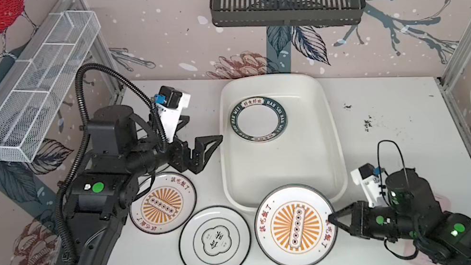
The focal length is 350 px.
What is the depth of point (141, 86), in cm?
123.0
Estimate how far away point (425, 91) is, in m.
1.21
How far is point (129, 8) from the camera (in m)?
1.06
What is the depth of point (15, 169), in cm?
78.8
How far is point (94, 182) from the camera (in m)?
0.49
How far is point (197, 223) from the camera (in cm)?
89.7
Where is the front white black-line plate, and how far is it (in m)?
(215, 241), 0.871 m
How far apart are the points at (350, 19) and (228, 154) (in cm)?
51.5
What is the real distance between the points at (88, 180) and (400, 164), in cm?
83.9
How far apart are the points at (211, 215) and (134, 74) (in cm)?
62.1
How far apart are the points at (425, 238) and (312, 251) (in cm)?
24.0
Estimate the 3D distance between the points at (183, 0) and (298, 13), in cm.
34.9
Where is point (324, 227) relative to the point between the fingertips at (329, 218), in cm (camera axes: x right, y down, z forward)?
-1.2, 1.8, -0.4
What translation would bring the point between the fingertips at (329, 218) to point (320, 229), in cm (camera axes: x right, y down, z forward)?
-1.9, 2.2, -0.6
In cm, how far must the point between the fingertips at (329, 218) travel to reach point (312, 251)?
7.8
